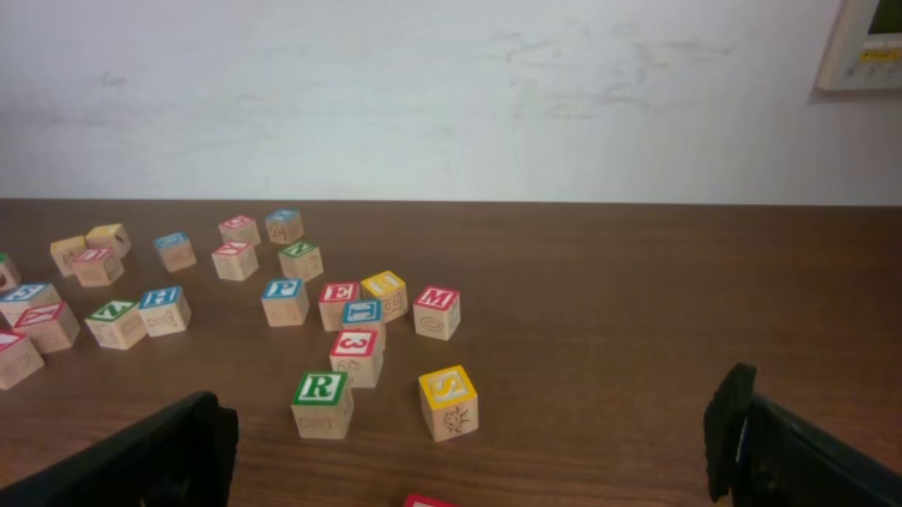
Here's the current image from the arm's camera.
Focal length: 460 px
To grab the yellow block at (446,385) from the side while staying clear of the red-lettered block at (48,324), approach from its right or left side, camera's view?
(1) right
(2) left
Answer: 1
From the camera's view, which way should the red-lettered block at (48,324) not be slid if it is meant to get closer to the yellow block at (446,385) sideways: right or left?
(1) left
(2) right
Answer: 1
